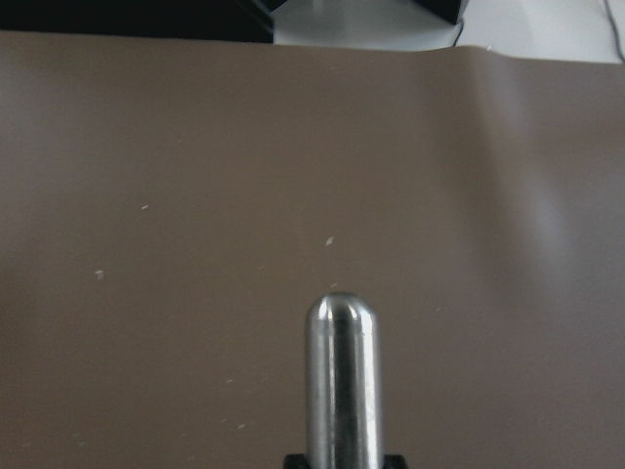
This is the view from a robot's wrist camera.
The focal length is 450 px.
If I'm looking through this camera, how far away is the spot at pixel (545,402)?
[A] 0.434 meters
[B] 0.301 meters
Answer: B
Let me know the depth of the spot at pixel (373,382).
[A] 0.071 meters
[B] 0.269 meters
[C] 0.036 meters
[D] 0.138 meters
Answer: D
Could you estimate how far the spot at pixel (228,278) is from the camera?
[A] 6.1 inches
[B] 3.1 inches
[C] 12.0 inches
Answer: C
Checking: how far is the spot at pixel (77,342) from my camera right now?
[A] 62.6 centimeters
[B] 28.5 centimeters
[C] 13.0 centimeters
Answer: B
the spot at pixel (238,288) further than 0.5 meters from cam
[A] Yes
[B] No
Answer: B
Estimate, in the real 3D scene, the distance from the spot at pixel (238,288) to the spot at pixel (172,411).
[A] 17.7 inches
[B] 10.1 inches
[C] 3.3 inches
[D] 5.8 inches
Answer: C
